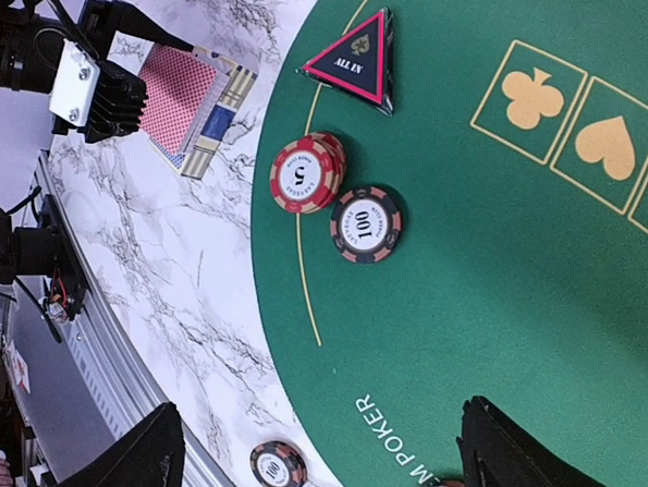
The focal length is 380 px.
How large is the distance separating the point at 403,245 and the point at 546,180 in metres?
0.08

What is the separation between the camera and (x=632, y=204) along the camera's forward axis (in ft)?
0.43

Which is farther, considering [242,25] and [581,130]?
[242,25]

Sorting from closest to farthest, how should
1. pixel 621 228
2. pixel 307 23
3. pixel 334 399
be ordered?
1. pixel 621 228
2. pixel 334 399
3. pixel 307 23

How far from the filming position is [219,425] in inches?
9.98

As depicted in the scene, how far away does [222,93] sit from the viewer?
0.772 feet

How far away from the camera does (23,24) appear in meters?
0.16

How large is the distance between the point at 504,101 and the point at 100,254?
0.39 meters

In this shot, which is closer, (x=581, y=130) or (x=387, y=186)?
(x=581, y=130)

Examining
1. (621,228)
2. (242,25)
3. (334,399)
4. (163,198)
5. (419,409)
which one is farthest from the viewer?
(163,198)

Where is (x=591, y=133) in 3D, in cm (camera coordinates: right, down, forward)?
(12.7, -5.1, 14.1)

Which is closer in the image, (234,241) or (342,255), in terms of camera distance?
(342,255)

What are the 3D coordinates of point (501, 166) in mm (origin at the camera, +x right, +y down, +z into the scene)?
(85, -37, 164)

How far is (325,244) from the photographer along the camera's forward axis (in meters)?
0.21

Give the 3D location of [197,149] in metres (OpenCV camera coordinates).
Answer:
(-0.089, -0.066, 0.250)

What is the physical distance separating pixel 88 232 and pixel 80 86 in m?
0.26

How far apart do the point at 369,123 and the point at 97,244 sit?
12.62 inches

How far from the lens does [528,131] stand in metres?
0.16

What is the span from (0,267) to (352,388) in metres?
0.41

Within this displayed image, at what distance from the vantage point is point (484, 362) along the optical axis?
165 mm

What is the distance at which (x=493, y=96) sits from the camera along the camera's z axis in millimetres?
166

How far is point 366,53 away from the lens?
0.627 ft

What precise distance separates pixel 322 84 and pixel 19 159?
1.883 ft
